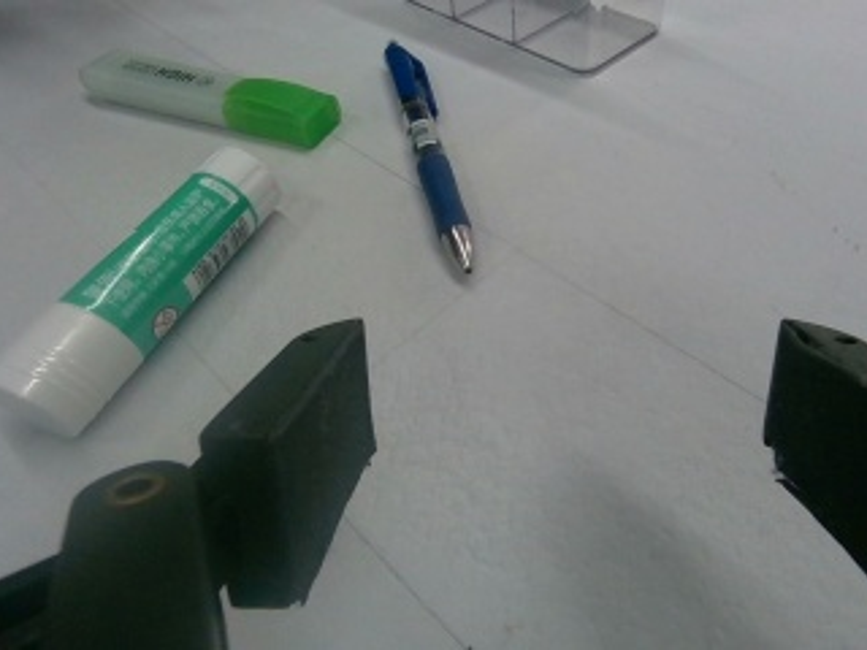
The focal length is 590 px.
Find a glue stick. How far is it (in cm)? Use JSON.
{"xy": [55, 375], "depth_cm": 14.2}
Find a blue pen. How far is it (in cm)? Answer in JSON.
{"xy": [407, 71], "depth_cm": 24.7}
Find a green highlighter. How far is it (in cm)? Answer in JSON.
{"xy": [272, 109], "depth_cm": 22.5}
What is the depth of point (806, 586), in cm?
12.7
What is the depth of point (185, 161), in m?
0.23
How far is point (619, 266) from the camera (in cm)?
18.6
